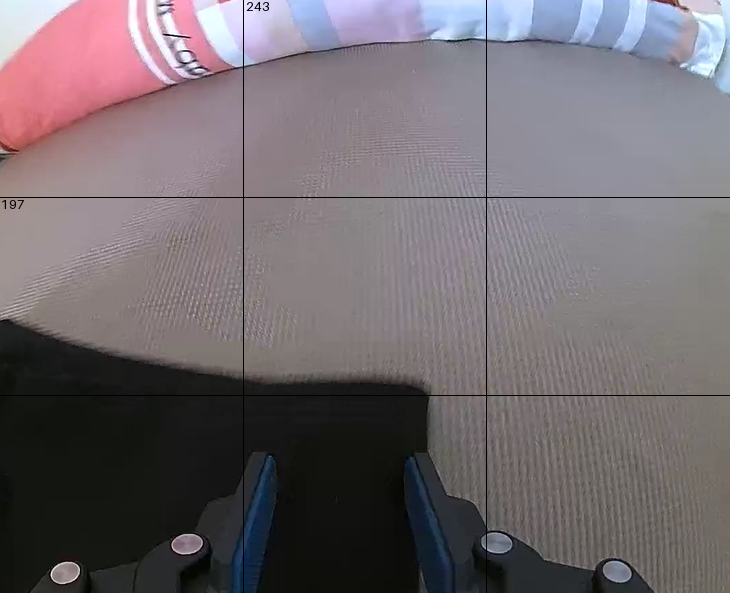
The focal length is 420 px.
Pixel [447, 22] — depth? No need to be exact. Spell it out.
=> thirty-two centimetres
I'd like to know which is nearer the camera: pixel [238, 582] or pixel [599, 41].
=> pixel [238, 582]
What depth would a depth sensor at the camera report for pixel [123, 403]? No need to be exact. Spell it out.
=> seventeen centimetres
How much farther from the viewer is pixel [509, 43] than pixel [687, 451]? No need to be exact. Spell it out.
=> twenty-two centimetres
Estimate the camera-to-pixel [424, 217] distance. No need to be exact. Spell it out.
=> twenty-one centimetres
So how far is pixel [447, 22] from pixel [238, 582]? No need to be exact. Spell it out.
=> forty-two centimetres
